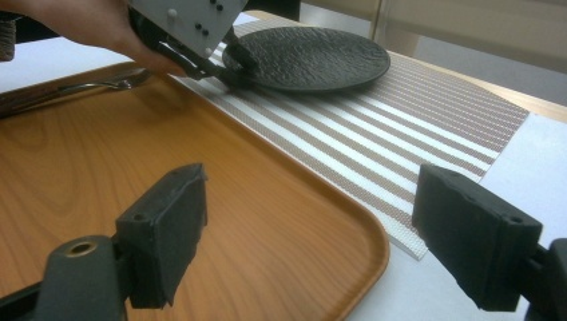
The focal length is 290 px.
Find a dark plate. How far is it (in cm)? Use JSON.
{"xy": [312, 59], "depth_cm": 38.5}
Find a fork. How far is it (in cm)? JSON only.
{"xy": [20, 100], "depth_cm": 29.6}
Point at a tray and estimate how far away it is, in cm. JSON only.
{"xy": [290, 262], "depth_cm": 17.3}
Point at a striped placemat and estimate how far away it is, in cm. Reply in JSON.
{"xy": [361, 134], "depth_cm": 27.5}
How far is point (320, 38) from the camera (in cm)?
42.4
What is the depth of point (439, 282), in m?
0.167
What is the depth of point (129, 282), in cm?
6.1
